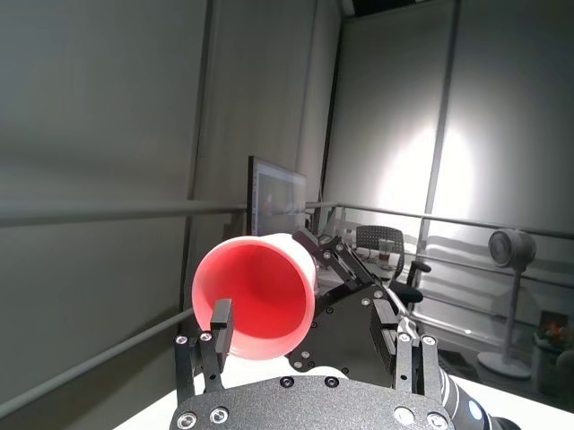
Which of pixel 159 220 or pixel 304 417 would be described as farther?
pixel 159 220

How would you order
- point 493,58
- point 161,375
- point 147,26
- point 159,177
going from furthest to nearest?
point 493,58 > point 161,375 > point 159,177 > point 147,26

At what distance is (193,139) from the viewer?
127.5 centimetres

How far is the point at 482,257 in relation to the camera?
2.55 meters

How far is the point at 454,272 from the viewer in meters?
2.66

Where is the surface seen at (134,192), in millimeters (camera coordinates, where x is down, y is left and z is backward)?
(-67, 447, -1043)

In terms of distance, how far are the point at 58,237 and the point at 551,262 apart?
277.2 centimetres

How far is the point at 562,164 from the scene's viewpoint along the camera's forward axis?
2295 millimetres

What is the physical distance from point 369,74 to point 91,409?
9.620 feet

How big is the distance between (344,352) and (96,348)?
3.167 ft

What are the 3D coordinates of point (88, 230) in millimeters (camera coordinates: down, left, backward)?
(42, 504, -900)

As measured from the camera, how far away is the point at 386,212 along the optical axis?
2896mm

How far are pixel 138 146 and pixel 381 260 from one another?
4.902 ft

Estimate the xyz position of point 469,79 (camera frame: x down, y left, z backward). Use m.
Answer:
(-1.000, -1.370, -2.574)

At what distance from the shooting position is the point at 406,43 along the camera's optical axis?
281.5cm

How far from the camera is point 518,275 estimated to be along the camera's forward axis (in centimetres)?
216.0

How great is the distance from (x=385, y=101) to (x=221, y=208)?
2.21m

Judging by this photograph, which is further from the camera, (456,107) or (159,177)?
(456,107)

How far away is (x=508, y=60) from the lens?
8.026 ft

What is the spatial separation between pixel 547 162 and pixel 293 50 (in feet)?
6.04

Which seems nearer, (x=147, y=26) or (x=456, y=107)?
(x=147, y=26)

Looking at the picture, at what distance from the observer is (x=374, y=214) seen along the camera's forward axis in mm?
2953

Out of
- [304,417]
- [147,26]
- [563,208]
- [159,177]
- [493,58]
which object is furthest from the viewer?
[493,58]
